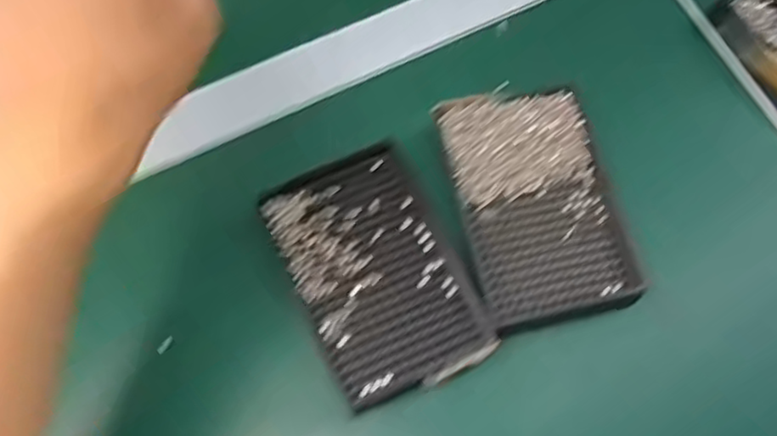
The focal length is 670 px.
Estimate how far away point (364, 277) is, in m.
0.368
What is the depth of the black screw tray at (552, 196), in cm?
38.6
